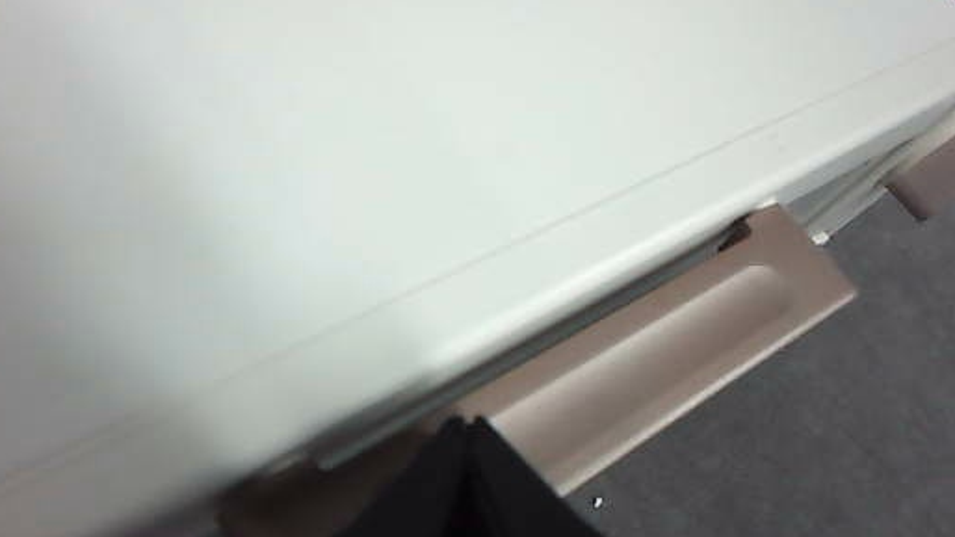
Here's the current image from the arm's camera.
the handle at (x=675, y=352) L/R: Right.
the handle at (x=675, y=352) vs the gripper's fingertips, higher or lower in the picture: Higher.
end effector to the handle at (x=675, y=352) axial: 3.9 cm.
